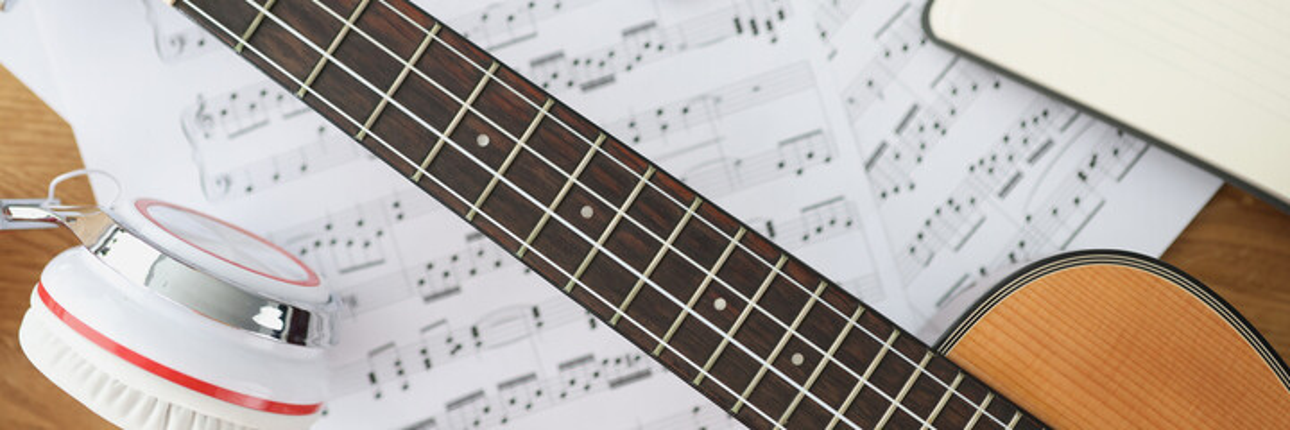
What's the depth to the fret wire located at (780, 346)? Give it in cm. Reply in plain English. The z-distance from the camera to the fret wire located at (780, 346) is 28.7 cm.
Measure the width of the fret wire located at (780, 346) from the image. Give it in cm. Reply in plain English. The fret wire located at (780, 346) is roughly 0.2 cm across.
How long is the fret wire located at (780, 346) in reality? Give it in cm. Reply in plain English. A ruler laid along the fret wire located at (780, 346) would read about 4.3 cm.
